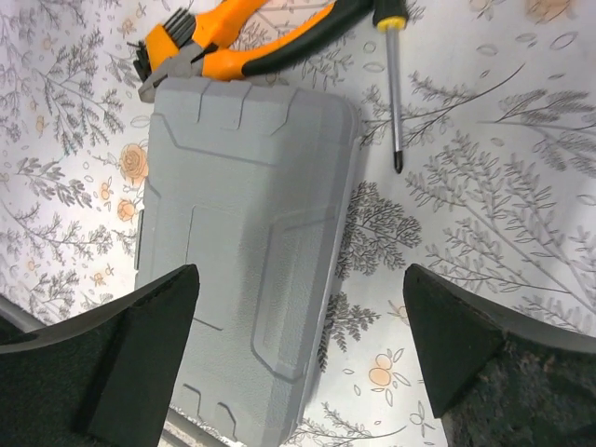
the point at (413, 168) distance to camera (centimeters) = 19.5
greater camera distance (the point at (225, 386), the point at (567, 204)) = point at (225, 386)
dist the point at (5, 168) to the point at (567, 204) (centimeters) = 45.1
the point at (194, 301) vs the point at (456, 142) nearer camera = point at (194, 301)
